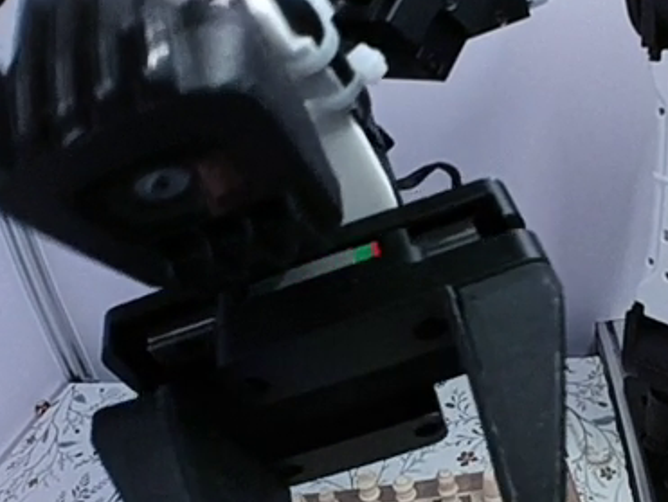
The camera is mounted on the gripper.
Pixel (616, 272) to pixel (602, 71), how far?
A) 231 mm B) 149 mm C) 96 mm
A
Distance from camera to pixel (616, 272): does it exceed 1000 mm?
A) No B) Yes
A
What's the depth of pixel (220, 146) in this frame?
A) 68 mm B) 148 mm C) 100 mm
A
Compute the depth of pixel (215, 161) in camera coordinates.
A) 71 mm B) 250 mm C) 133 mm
A
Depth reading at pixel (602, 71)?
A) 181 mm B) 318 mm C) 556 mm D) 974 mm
C
